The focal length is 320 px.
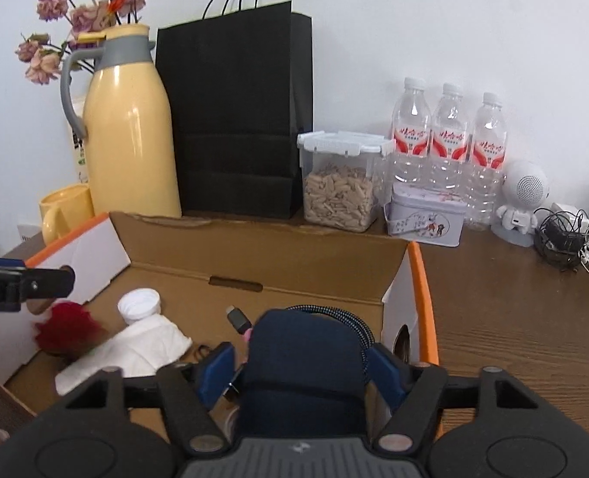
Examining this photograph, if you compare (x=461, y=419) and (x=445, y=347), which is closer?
(x=461, y=419)

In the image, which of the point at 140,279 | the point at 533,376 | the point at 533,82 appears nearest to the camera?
the point at 533,376

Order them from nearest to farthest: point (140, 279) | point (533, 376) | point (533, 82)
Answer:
point (533, 376) < point (140, 279) < point (533, 82)

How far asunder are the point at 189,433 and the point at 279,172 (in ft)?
1.404

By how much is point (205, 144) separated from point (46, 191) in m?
0.754

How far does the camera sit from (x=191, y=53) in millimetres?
434

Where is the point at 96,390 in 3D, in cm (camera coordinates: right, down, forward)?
(-5.7, 4.2, 7.2)

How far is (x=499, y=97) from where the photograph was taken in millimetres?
408

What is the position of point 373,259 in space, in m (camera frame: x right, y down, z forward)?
(0.067, 0.017, 0.269)

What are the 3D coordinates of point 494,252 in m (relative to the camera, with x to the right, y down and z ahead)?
(0.286, 0.013, 0.398)

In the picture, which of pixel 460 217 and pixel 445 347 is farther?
pixel 460 217

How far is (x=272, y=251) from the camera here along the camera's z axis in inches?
11.57

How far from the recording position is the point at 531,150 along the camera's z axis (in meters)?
0.421

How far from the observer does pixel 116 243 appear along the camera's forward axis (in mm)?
333

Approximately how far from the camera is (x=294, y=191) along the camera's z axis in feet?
1.547

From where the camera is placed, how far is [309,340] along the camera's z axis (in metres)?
0.179

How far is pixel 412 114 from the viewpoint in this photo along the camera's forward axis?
0.445 meters

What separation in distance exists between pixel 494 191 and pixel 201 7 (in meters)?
0.616

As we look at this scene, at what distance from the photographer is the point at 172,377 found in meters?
0.082

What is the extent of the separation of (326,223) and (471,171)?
0.240 m

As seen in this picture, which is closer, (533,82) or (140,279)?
(140,279)

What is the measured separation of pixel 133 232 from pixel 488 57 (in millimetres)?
570

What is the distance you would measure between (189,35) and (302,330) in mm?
487
